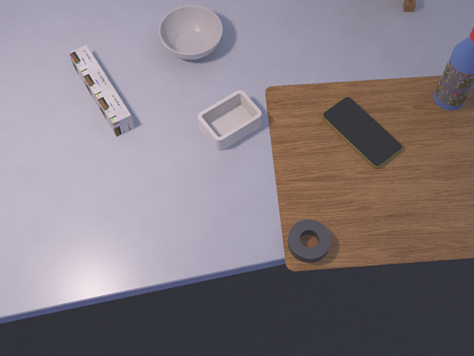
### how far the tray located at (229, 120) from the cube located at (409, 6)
0.45 meters

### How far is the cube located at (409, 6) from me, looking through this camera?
1.34 meters

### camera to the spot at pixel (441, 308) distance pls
2.04 meters

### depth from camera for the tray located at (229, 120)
1.22 meters

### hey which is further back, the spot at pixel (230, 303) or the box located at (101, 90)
the spot at pixel (230, 303)

